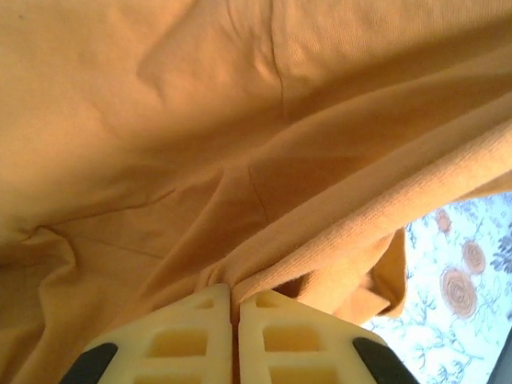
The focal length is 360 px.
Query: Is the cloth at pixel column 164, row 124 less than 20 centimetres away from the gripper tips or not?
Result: Yes.
